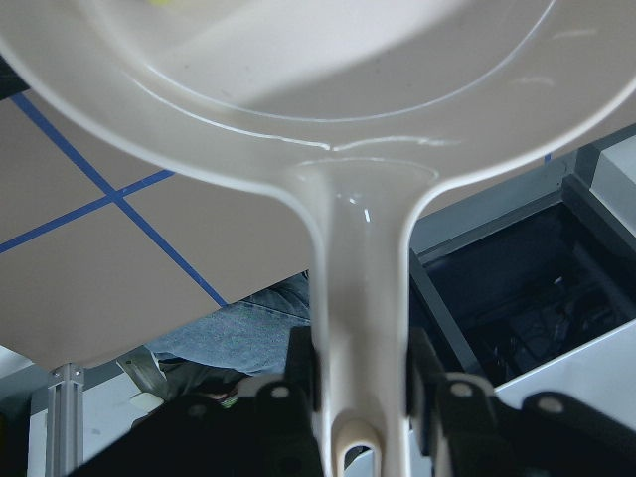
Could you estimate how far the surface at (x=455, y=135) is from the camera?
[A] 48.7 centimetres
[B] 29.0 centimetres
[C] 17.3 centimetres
[C] 17.3 centimetres

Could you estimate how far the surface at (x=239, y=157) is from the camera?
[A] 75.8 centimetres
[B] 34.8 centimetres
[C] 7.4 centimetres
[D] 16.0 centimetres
[D] 16.0 centimetres

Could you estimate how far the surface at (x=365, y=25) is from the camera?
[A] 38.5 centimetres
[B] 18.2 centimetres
[B] 18.2 centimetres

